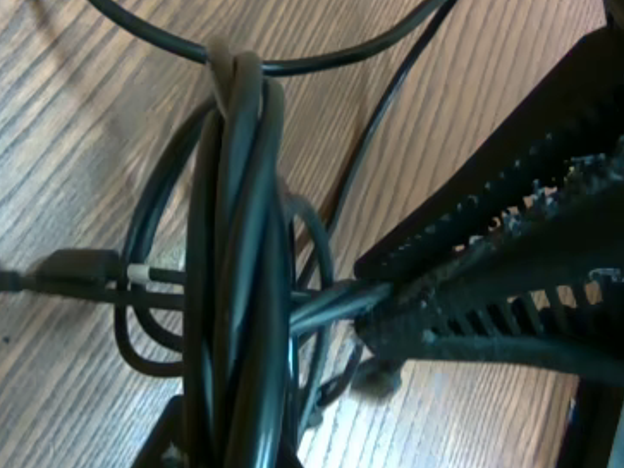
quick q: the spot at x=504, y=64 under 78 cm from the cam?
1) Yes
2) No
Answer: 1
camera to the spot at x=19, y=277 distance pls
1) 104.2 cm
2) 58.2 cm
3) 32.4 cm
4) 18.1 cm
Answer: 4
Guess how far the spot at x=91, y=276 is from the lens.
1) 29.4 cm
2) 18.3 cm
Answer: 2
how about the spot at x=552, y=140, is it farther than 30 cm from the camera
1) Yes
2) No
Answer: 2
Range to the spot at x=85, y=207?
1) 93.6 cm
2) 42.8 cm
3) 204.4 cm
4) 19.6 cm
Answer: 4
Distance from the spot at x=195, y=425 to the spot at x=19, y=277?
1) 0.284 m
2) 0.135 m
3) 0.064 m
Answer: 2
